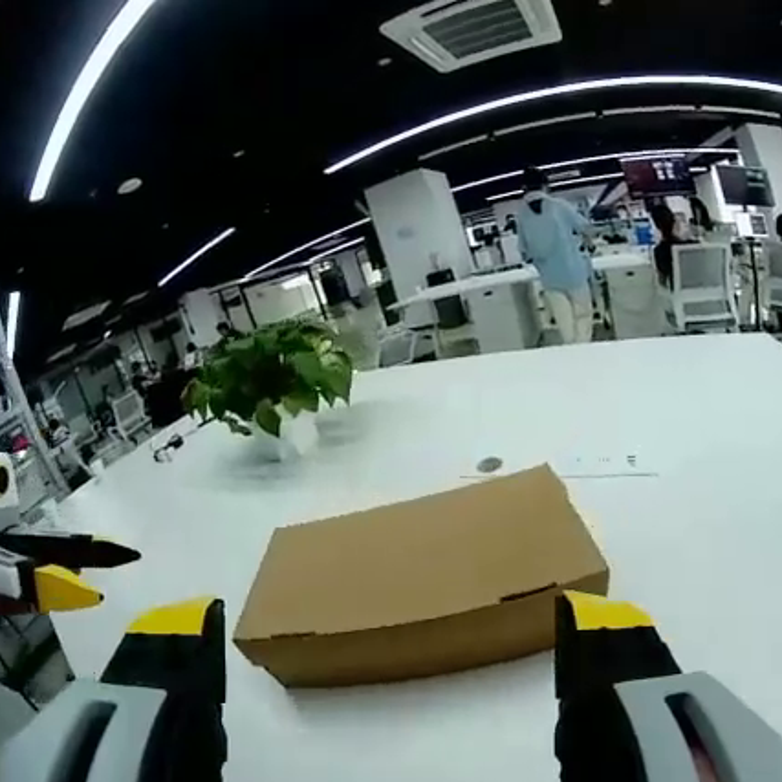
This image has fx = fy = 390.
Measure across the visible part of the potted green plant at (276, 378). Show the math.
Actual size ≈ 28.0 cm
Endpoints: (243, 433), (312, 320)
Size in the image = √((312 - 243)² + (433 - 320)²) = 132 px
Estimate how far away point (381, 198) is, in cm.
506.2
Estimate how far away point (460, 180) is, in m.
5.147
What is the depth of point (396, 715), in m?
0.255
